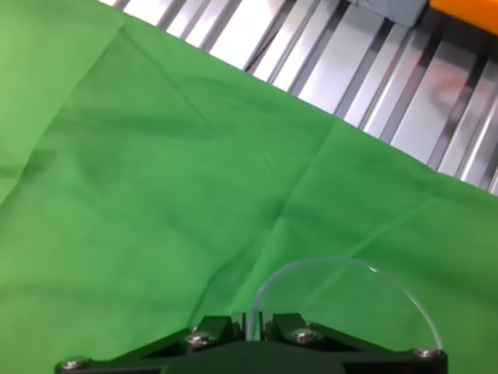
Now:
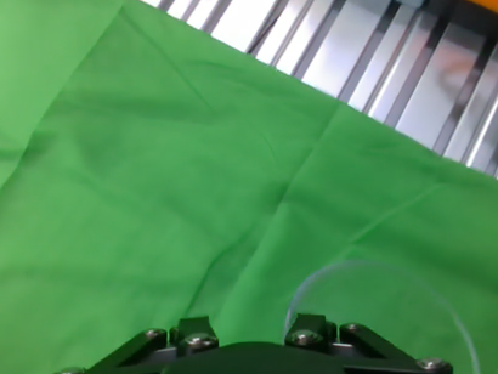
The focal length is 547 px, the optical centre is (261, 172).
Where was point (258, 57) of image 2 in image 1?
[255, 74]
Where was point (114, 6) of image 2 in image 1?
[115, 25]
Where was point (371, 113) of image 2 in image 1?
[366, 129]
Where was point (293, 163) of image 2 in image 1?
[290, 178]
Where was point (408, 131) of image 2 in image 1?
[403, 147]
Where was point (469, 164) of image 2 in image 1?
[463, 179]
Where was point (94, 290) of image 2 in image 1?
[92, 307]
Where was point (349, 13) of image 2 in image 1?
[343, 33]
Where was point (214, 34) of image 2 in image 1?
[212, 52]
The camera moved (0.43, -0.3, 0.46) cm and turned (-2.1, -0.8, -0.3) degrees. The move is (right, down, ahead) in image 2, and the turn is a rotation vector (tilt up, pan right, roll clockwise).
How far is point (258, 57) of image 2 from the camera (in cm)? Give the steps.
Match in image 1: (255, 74)
Lens distortion: small
Without the rotation = (255, 74) rotated by (2.1, 0.8, 0.3) degrees = (263, 53)
Parallax in x = 263 - 258 = 5 px, too small to triangulate
Depth by eye ≈ 42.1 cm
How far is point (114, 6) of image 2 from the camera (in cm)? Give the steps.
Match in image 1: (115, 25)
Lens distortion: small
Without the rotation = (115, 25) rotated by (2.1, 0.8, 0.3) degrees = (122, 3)
Parallax in x = 122 - 114 = 8 px, too small to triangulate
Depth by eye ≈ 42.0 cm
